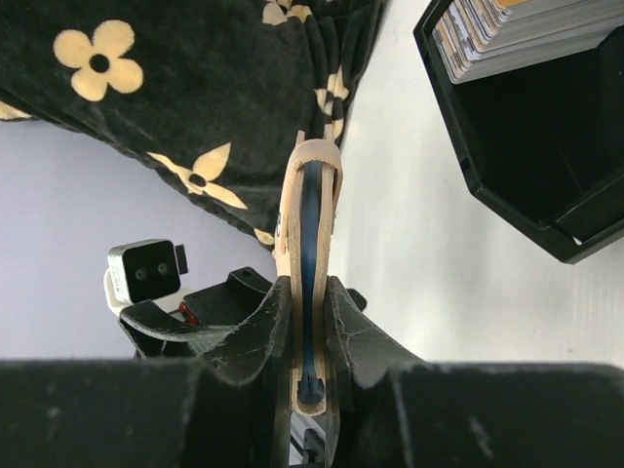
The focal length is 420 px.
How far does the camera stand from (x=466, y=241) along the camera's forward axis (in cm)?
33.6

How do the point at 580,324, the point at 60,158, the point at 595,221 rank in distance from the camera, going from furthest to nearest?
the point at 60,158, the point at 580,324, the point at 595,221

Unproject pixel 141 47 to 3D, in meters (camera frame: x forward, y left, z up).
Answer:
(0.516, 0.209, 0.230)

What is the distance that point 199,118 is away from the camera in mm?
566

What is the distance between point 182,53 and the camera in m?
0.528

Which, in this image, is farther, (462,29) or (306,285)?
(462,29)

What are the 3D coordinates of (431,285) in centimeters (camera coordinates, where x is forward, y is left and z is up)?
(37.3, -10.6, -4.5)

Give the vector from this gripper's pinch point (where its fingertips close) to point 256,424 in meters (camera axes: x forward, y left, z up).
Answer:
(-0.103, 0.005, -0.004)

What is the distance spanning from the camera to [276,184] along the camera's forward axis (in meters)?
0.622

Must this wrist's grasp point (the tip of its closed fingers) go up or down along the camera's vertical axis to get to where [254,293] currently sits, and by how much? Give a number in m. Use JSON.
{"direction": "down", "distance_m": 0.026}

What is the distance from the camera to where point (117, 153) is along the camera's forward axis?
0.707 meters

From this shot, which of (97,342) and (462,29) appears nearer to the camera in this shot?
(462,29)

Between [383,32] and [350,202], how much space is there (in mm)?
207

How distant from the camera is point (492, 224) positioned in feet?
1.019

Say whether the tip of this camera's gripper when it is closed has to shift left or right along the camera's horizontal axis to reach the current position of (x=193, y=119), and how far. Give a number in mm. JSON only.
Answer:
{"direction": "left", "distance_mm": 158}

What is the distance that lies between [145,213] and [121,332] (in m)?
0.205

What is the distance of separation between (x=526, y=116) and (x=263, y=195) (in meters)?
0.427

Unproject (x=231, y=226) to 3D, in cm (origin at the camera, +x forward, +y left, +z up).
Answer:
(77.8, 14.8, 1.3)

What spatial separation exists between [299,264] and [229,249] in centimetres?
66.2

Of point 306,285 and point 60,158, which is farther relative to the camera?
point 60,158

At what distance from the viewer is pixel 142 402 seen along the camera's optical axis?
1.25 inches

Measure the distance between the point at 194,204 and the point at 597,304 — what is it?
2.071 ft

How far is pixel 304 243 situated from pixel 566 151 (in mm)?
207

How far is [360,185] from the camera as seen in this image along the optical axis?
523mm

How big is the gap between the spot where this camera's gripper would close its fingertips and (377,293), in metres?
0.321

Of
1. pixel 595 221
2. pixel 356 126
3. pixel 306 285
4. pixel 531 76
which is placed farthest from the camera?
pixel 356 126

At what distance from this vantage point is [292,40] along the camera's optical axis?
0.555 metres
